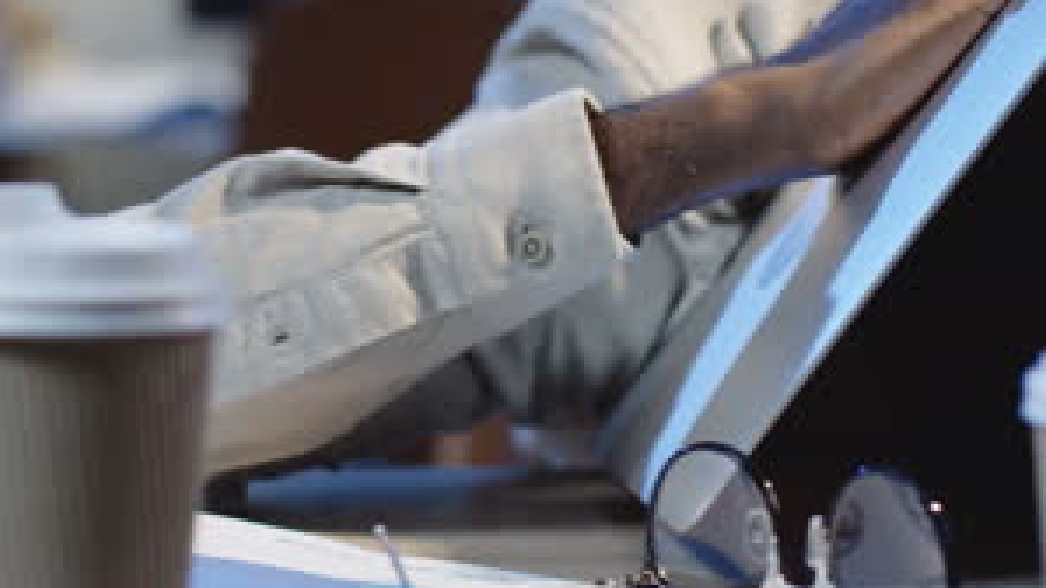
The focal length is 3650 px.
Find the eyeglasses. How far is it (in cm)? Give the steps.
Pixel: (746, 547)
Edge pixels: (390, 554), (949, 547)
Size in the image = sqrt((949 - 390)**2 + (554 - 547)**2) = 559 px
Physical size ~ 16.9 cm
Distance from the camera = focal length * physical size / size in the image = 3650 * 16.9 / 559 = 110.3 cm
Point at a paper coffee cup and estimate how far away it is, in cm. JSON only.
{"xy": [54, 460], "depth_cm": 86.4}
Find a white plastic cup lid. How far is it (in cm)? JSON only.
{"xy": [47, 274], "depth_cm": 85.6}
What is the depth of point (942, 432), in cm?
123.6
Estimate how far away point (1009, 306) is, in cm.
122.2
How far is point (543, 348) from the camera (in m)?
1.414
